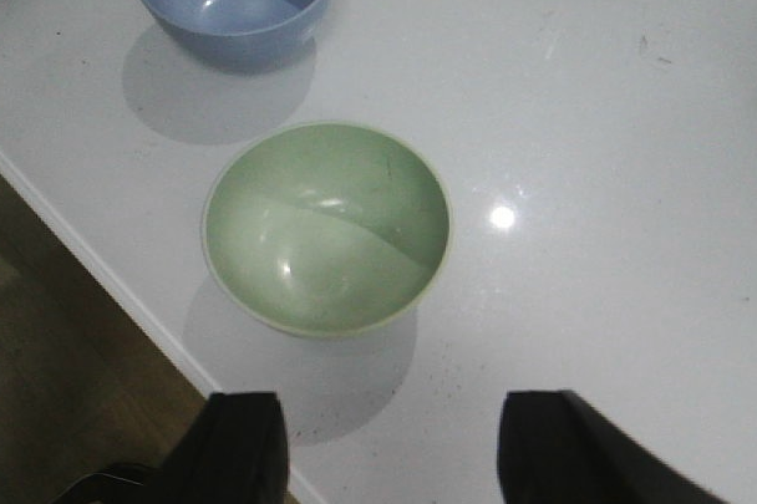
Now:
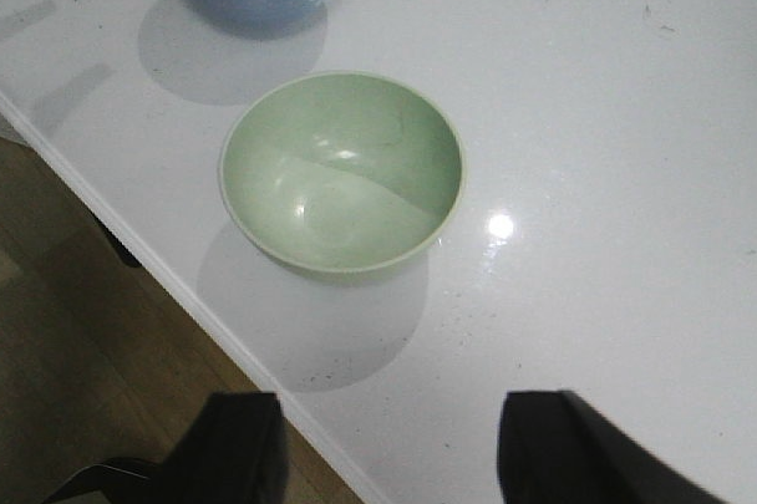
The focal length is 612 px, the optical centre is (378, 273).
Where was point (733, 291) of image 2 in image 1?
[725, 339]
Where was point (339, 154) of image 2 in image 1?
[326, 202]
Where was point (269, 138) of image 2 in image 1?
[254, 189]
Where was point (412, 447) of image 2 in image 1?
out of view
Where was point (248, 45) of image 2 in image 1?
[236, 80]
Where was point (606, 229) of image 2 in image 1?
[597, 274]
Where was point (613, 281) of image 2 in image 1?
[603, 330]
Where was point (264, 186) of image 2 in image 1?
[250, 237]
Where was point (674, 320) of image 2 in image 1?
[664, 370]
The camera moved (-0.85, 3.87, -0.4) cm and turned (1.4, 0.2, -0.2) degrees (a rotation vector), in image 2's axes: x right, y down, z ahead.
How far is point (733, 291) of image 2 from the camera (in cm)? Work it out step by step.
In image 1: (725, 339)
Lens distortion: small
Corrected for the turn = (725, 339) rotated by (-1.4, -0.2, 0.2) degrees = (723, 355)
Shift in y = 355 − 291 = 64 px
Pixels from centre = 355 − 273 = 82 px
Depth = (focal length × move down − pixels from centre × move ahead) ÷ shift = (612 × 3.87 − 82 × (-0.4)) ÷ 64 = (2368.44 − (-32.8)) ÷ 64 = 2401.24 ÷ 64 = 37.5 cm
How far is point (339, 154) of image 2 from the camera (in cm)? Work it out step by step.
In image 1: (326, 202)
Lens distortion: small
Corrected for the turn = (326, 202) rotated by (-1.4, -0.2, 0.2) degrees = (324, 217)
Shift in y = 217 − 154 = 63 px
Pixels from centre = 217 − 273 = -56 px
Depth = (focal length × move down − pixels from centre × move ahead) ÷ shift = (612 × 3.87 − (-56) × (-0.4)) ÷ 63 = (2368.44 − 22.4) ÷ 63 = 2346.04 ÷ 63 = 37.2 cm
